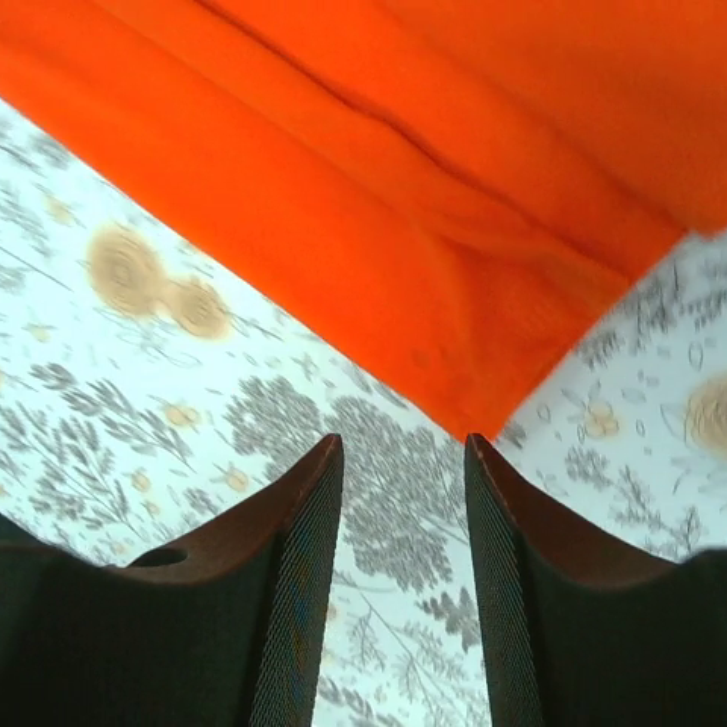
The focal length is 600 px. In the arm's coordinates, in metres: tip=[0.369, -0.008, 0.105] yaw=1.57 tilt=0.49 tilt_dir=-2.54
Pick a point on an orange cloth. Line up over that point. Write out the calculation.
Orange cloth: pixel (446, 180)
Spot straight below the gripper: (479, 308)
Gap right in the image ≈ -0.016 m
Gap up in the image ≈ 0.047 m
Image right, in the arm's axes = (cos(yaw), sin(yaw)) = (cos(1.57), sin(1.57)) = (0.001, 1.000)
Image up, in the arm's axes = (-sin(yaw), cos(yaw)) = (-1.000, 0.001)
Move = gap right × image right + gap up × image up = -0.016 × (0.001, 1.000) + 0.047 × (-1.000, 0.001) = (-0.047, -0.016) m
New position = tip + move = (0.369, -0.008) + (-0.047, -0.016) = (0.322, -0.024) m
Length of the move = √((-0.047)² + (-0.016)²) = 0.050 m
Lined up before the move (within 0.02 m)? 0.050 ≥ 0.02, so no
